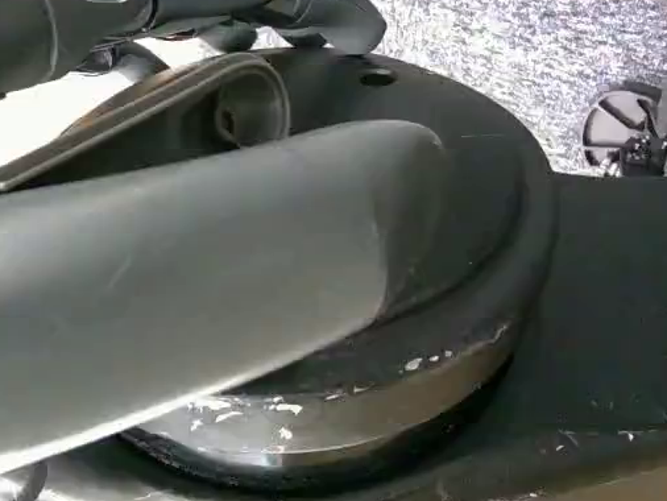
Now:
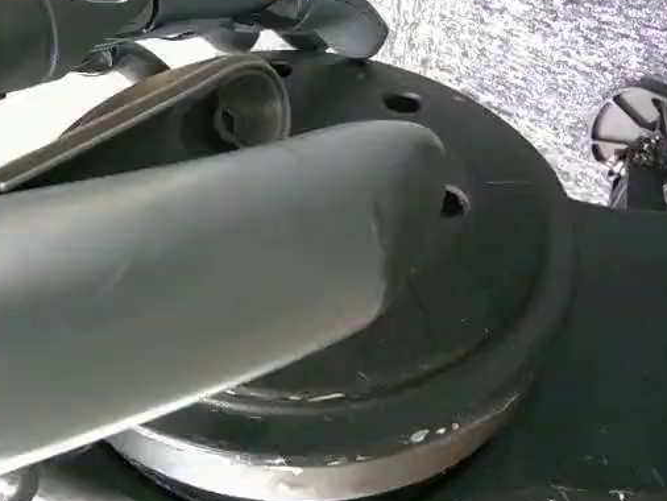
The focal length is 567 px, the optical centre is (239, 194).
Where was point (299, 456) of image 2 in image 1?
[297, 393]
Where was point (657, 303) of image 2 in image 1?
[647, 258]
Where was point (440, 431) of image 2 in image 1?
[434, 359]
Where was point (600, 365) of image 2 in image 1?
[597, 317]
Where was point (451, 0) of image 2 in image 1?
[431, 25]
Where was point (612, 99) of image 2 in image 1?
[598, 104]
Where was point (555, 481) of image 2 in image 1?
[564, 427]
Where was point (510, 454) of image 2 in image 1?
[516, 404]
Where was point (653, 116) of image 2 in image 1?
[640, 117]
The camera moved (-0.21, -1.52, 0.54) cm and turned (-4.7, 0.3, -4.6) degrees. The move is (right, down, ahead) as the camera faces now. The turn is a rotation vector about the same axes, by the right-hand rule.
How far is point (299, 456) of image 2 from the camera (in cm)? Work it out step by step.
Match in image 1: (297, 393)
Lens distortion: small
With the camera's turn undone = (297, 393) rotated by (4.7, -0.3, 4.6) degrees = (279, 346)
Disparity in y = 346 - 456 = -110 px
Pixels from centre = 346 - 194 = 152 px
Depth = (focal length * move down - pixels from centre * move ahead) / disparity = (567 * (-1.52) - 152 * 0.54) / (-110) = (-861.84 - 82.08) / (-110) = -943.92 / (-110) = 8.6 cm
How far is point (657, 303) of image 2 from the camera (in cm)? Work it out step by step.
Match in image 1: (647, 258)
Lens distortion: small
With the camera's turn undone = (647, 258) rotated by (4.7, -0.3, 4.6) degrees = (635, 243)
Disparity in y = 243 - 303 = -60 px
Pixels from centre = 243 - 194 = 49 px
Depth = (focal length * move down - pixels from centre * move ahead) / disparity = (567 * (-1.52) - 49 * 0.54) / (-60) = (-861.84 - 26.46) / (-60) = -888.3 / (-60) = 14.8 cm
